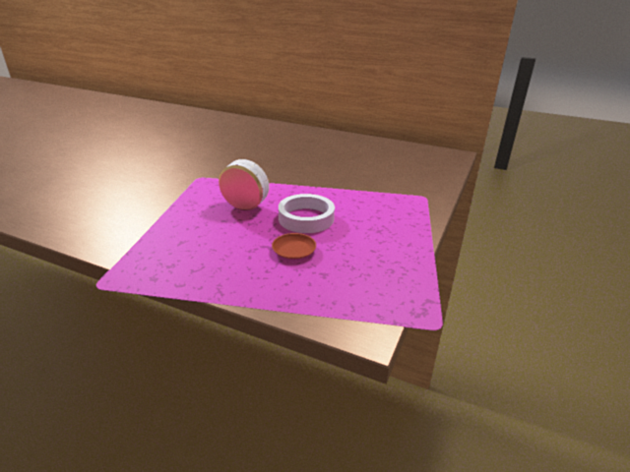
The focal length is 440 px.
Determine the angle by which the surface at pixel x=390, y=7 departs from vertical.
0 deg

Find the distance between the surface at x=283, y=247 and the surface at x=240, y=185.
6 in

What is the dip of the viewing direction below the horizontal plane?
32 deg

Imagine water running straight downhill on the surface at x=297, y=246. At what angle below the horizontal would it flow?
1 deg

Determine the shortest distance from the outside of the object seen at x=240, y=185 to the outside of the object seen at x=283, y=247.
4 in

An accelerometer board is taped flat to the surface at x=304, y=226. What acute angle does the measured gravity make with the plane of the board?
0 deg

